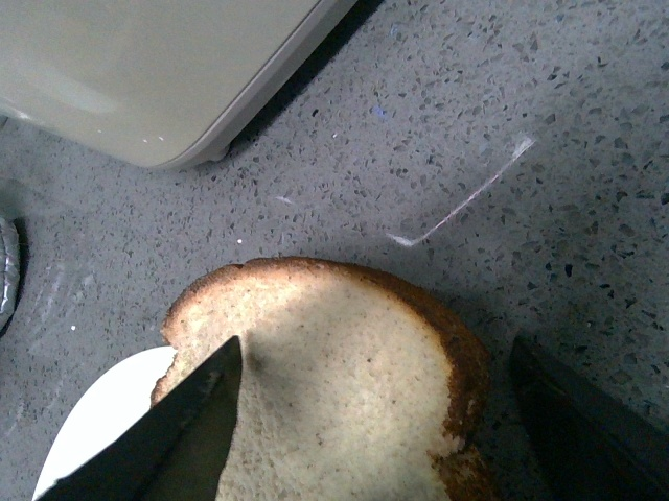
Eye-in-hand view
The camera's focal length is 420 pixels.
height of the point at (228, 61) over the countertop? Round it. Around 4 cm
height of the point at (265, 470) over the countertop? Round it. Around 3 cm
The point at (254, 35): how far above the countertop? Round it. Around 3 cm
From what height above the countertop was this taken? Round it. Around 11 cm
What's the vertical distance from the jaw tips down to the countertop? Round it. Around 2 cm
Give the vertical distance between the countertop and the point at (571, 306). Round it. Around 0 cm
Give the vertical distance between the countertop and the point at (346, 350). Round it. Around 3 cm
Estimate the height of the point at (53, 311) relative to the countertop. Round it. Around 0 cm
